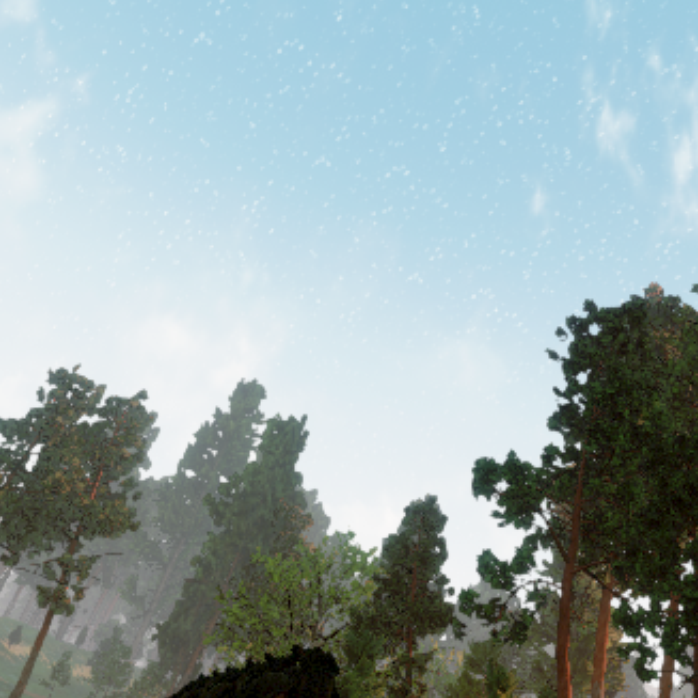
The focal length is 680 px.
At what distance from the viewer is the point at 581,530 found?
1635 inches

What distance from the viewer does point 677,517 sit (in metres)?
33.8

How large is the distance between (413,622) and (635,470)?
70.0 feet

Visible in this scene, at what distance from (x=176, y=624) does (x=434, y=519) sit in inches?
1581

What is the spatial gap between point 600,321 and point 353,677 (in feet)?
98.7

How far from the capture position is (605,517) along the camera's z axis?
41.5 meters

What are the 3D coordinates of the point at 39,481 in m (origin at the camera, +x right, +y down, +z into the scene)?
(-29.66, 13.18, 72.66)

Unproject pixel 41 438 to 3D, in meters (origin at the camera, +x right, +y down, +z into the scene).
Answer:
(-32.12, 9.78, 79.23)

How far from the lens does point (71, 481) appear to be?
2974 inches

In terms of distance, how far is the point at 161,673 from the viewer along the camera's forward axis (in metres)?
81.0

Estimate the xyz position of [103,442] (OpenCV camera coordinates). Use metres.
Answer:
(-27.42, 11.00, 84.02)

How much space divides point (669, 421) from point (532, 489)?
9.70 metres

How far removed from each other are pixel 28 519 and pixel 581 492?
2121 inches

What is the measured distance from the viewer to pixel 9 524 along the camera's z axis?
72491 millimetres

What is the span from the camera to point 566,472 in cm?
4488

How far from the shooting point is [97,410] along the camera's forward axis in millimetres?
80734

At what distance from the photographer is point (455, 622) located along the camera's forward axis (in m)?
40.5
